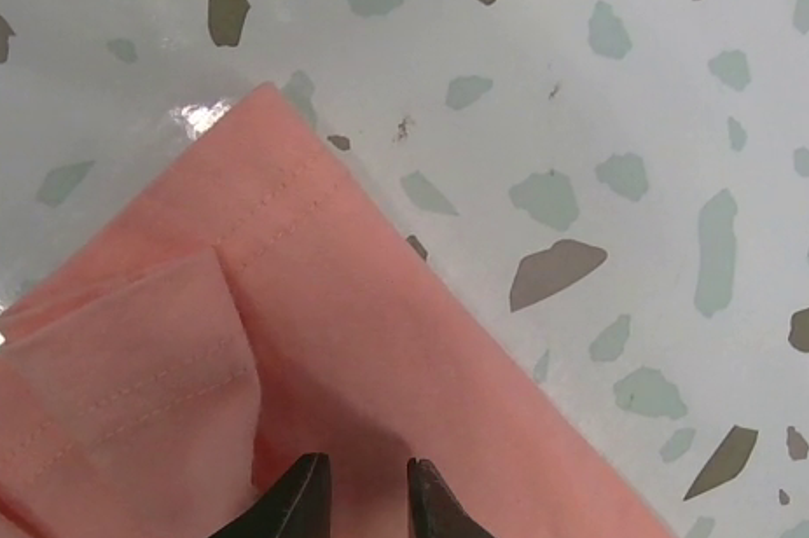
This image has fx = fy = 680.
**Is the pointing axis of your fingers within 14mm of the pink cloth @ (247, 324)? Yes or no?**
No

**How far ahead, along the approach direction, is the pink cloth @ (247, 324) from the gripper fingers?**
2.5cm in the pointing direction.

